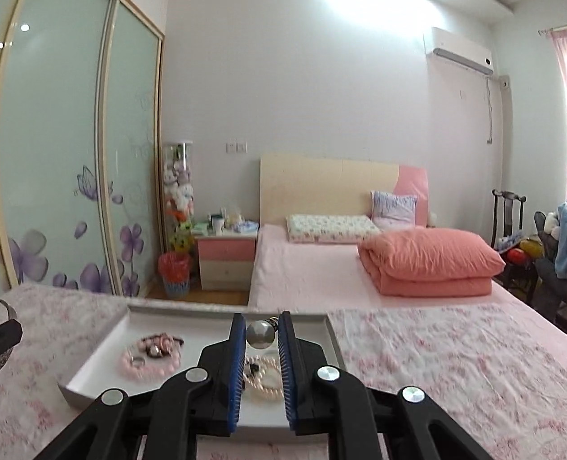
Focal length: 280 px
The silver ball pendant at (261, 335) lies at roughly 0.11 metres from the camera.
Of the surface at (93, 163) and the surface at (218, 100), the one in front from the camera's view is the surface at (93, 163).
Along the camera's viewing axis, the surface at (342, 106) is 2.18 metres out.
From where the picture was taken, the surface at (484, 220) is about 2.45 metres away.
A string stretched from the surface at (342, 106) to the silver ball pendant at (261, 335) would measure 2.40 metres.
